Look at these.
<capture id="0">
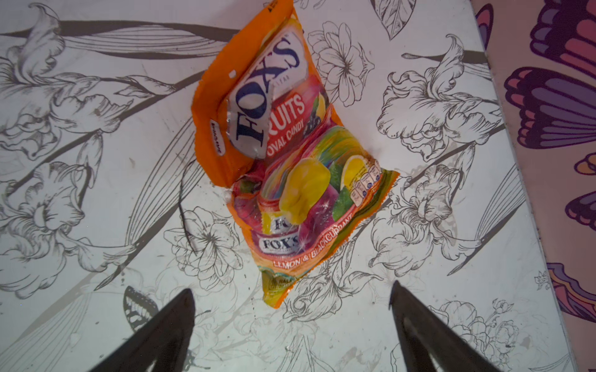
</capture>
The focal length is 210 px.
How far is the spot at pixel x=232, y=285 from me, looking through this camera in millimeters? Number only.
173

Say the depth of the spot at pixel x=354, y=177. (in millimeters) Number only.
154

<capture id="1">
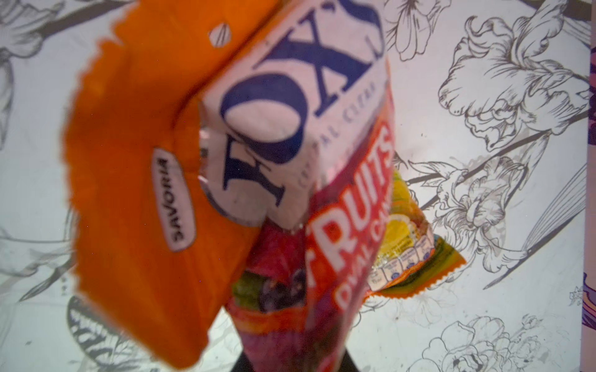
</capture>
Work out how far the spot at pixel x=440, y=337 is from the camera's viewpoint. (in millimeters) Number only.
169

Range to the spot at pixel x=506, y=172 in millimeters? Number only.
152

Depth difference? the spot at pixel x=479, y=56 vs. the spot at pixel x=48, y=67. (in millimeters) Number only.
39

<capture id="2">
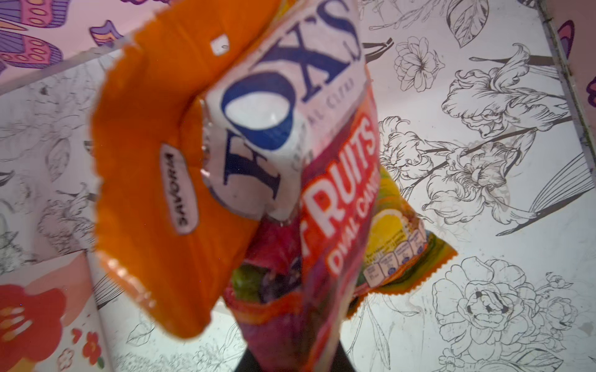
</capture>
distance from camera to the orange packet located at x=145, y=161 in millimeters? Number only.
47

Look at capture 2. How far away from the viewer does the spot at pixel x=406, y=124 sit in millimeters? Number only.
257

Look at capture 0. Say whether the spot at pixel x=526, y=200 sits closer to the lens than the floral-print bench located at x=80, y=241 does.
No.

